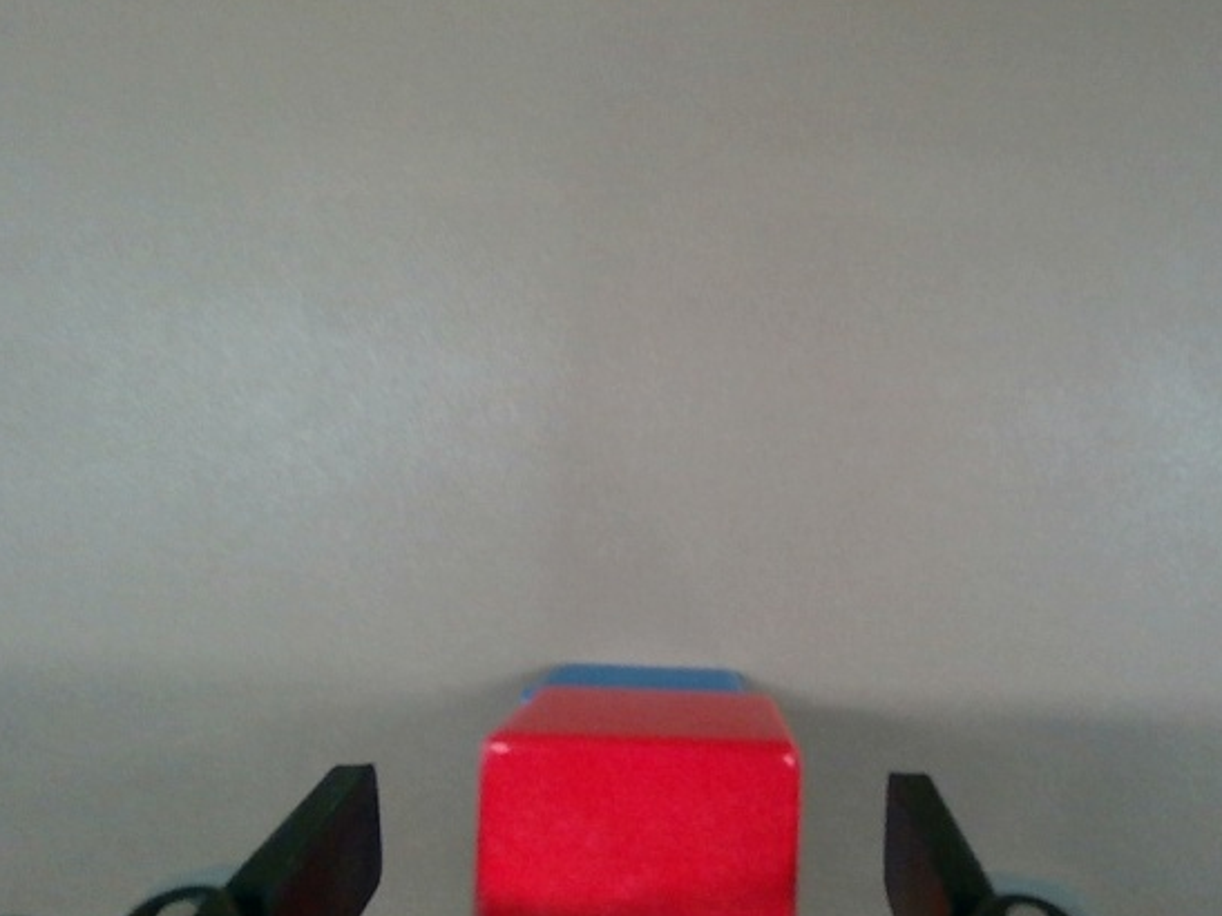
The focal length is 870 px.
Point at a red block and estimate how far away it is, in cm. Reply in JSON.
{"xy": [640, 870], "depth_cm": 13.5}
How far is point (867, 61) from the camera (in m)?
0.24
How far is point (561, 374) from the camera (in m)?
0.23
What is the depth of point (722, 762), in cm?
13.7
